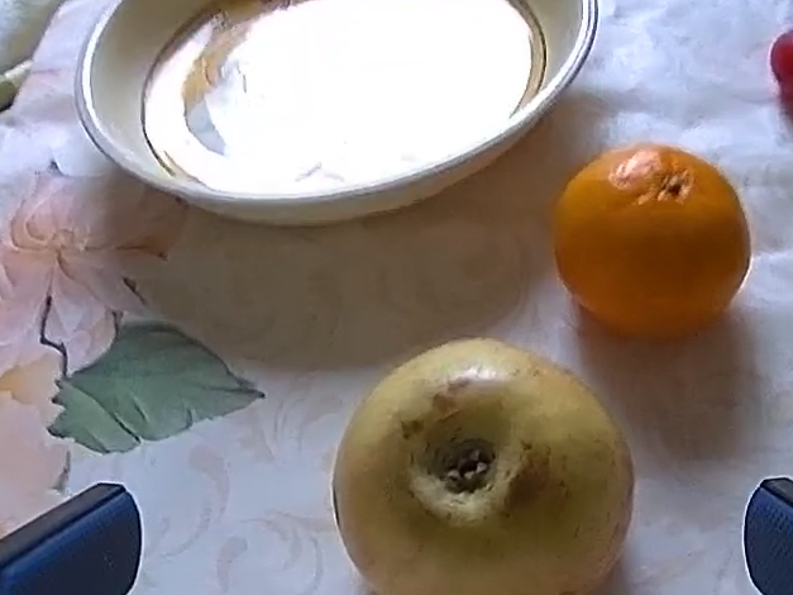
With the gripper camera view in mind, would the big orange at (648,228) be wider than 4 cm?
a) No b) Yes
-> b
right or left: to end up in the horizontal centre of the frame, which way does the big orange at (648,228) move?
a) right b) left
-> b
